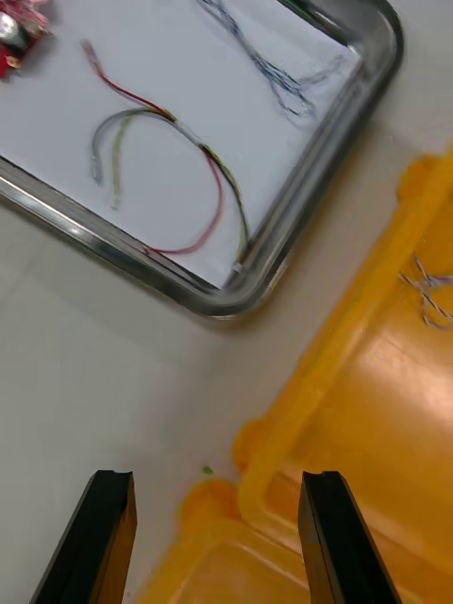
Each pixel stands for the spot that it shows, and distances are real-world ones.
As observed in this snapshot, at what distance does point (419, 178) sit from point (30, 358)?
1.057ft

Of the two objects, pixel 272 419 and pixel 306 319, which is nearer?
pixel 272 419

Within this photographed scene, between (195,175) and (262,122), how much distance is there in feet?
0.217

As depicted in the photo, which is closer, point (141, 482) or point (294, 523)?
point (294, 523)

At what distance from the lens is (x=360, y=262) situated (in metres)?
0.295

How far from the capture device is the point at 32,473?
0.266 meters

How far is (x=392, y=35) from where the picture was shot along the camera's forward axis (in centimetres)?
28.7

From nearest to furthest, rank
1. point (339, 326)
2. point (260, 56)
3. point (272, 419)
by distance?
point (339, 326) → point (272, 419) → point (260, 56)

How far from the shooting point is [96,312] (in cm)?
27.2

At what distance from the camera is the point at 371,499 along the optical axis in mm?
298

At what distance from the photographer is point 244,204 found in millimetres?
282

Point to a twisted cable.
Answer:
(429, 281)

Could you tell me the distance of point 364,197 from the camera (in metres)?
0.294

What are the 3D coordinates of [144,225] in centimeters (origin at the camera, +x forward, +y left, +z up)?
(27.4, 5.4, 5.6)

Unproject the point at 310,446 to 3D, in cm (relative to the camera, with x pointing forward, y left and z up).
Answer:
(29.1, -7.2, -11.4)

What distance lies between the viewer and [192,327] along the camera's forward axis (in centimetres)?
28.1

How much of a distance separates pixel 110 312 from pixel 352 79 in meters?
0.260

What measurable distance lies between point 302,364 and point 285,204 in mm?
124
